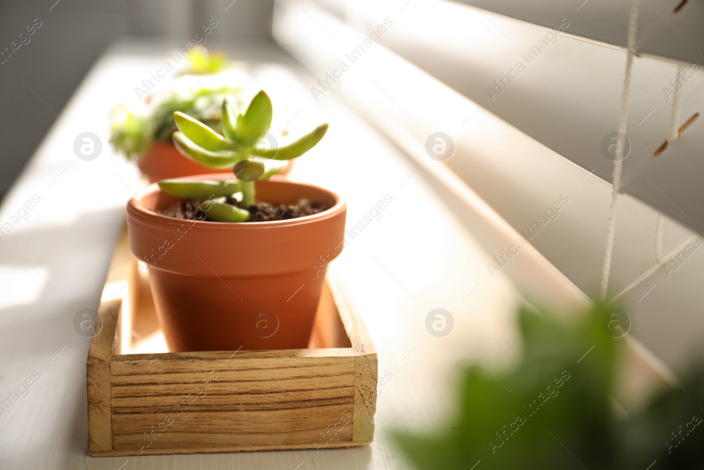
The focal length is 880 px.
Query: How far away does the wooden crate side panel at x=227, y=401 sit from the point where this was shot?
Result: 13.3 in
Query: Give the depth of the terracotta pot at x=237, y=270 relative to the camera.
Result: 13.7 in
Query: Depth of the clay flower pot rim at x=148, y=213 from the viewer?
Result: 14.0 in
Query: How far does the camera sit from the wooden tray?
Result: 13.2 in
